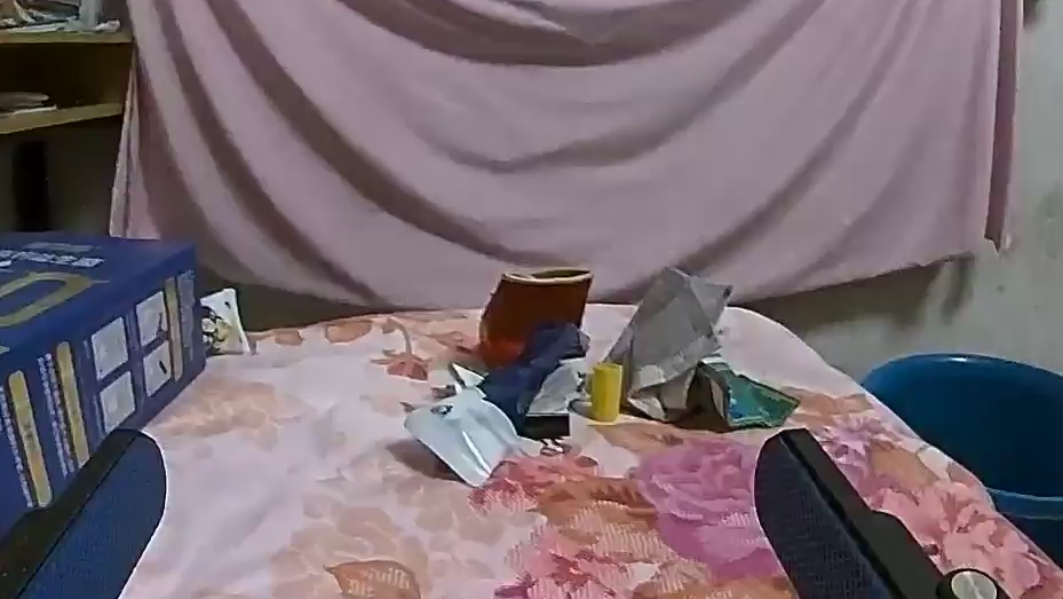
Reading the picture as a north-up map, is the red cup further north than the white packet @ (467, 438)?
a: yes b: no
a: yes
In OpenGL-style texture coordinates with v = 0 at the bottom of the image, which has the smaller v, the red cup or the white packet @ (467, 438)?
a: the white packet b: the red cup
a: the white packet
